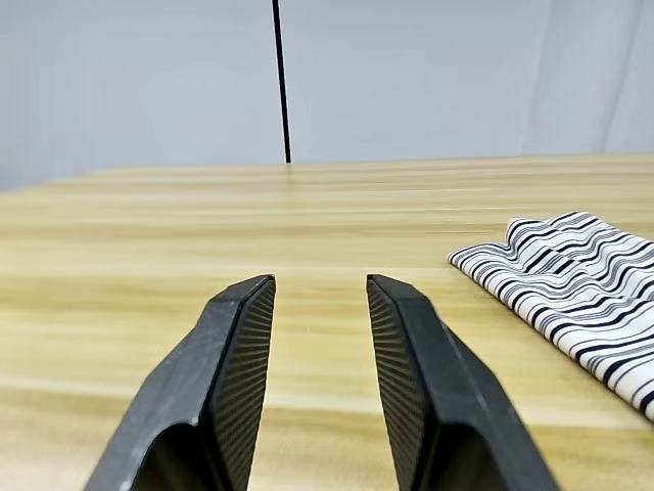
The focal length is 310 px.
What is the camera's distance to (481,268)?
0.261m

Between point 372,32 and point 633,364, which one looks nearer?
point 633,364

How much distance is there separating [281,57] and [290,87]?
81 millimetres

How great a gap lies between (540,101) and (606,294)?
38.18 inches

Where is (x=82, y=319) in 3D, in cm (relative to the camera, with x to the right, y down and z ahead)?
(-18.1, 4.1, 23.0)

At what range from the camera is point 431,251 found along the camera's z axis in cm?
31.3

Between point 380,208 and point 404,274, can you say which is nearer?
point 404,274

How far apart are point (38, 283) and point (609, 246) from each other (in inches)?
19.65

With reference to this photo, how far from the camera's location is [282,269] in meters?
0.291

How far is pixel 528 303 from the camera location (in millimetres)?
216

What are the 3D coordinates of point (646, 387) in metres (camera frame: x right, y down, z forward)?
(0.160, 0.062, 0.152)

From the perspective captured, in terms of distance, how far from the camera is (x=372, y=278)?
3.70 inches

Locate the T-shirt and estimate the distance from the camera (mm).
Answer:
[576,281], 237 mm

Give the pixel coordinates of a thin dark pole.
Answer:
(281,82)

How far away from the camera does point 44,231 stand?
0.406 meters

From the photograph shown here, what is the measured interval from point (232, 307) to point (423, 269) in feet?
0.770

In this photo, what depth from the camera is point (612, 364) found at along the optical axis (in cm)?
16.7

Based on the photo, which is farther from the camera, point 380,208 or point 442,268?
point 380,208

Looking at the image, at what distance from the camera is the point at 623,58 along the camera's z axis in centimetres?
86.4
